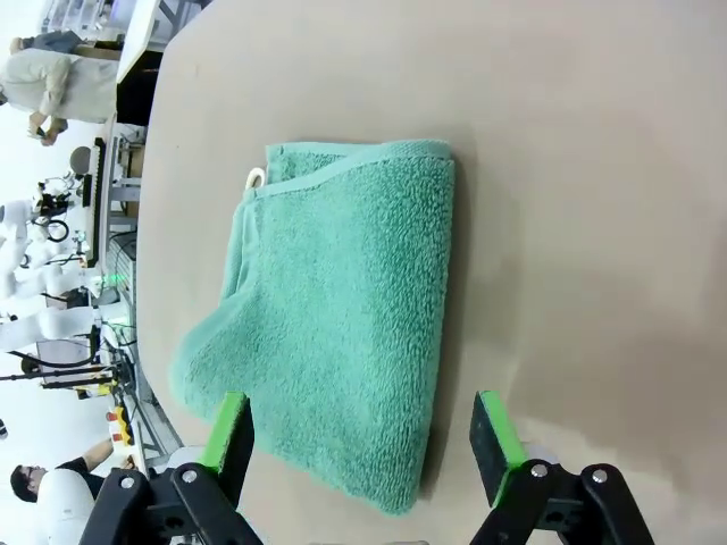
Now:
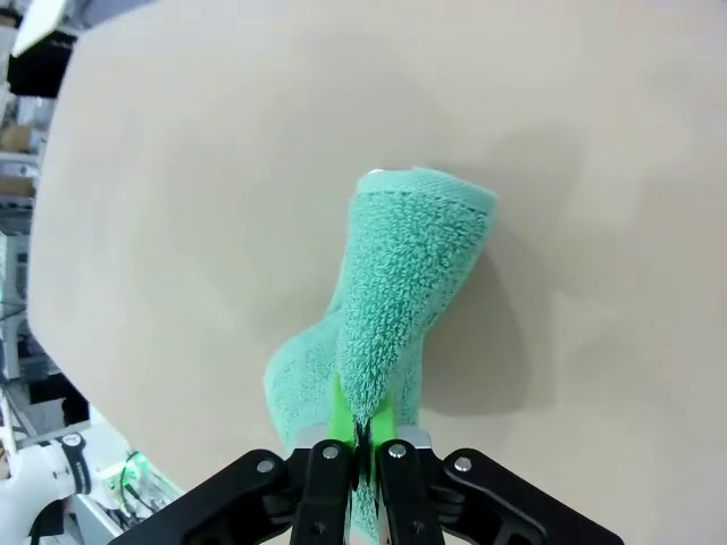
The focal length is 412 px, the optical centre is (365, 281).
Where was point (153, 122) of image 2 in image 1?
[237, 125]
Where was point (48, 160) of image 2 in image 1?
[145, 184]
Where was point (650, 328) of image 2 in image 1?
out of view
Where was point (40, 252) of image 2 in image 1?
[144, 286]
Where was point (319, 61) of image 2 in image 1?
out of view
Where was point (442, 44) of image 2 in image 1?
out of view
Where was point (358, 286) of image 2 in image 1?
moved
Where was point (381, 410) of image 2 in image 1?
moved
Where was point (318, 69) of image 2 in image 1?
out of view
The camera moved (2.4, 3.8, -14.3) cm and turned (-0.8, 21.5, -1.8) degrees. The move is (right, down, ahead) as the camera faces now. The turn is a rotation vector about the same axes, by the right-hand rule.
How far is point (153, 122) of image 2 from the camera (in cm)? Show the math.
Match in image 1: (237, 125)
Lens distortion: too large to triangulate
Depth ≈ 41.0 cm
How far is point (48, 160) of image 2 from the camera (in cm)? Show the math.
Match in image 1: (145, 184)
Lens distortion: too large to triangulate
Depth ≈ 57.8 cm
